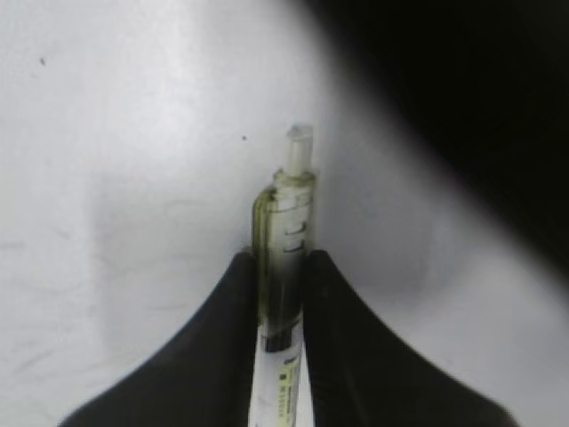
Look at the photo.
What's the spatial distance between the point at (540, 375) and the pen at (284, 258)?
8.5 centimetres.
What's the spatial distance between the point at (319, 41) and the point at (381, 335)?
5.9 centimetres.
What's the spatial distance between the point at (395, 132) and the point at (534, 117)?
3.1 centimetres.
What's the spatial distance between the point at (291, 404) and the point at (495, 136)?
9.8 centimetres.
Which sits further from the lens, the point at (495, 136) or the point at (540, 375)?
The point at (540, 375).
